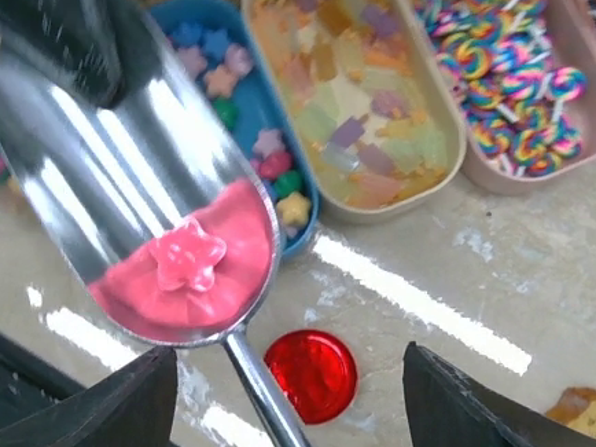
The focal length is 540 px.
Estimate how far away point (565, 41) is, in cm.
35.9
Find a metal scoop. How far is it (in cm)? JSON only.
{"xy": [113, 175], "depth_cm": 15.8}
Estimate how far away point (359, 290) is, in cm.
37.8
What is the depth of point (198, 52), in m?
0.379
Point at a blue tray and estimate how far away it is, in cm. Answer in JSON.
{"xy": [260, 106], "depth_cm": 38.2}
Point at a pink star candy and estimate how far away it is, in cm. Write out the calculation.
Location: (187, 253)
Edge pixels: (150, 253), (222, 256)
Size in the image = √((222 - 150)² + (256 - 253)²) = 72 px
Physical size ≈ 2.2 cm
Depth = focal length × physical size / size in the image = 540 × 2.2 / 72 = 16.5 cm
